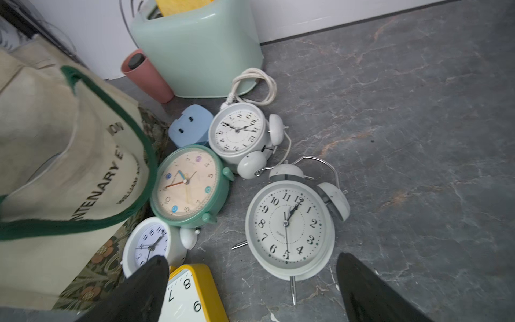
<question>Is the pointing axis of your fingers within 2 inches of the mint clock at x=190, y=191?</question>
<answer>no</answer>
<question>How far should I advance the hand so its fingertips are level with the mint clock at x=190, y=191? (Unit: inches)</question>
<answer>7</answer>
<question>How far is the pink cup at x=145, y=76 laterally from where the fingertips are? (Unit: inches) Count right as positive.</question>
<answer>-10</answer>
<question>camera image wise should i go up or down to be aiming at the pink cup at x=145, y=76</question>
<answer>up</answer>
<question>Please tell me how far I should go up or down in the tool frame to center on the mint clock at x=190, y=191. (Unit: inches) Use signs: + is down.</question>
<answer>3</answer>
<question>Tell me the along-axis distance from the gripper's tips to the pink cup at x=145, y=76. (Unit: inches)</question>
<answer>15</answer>
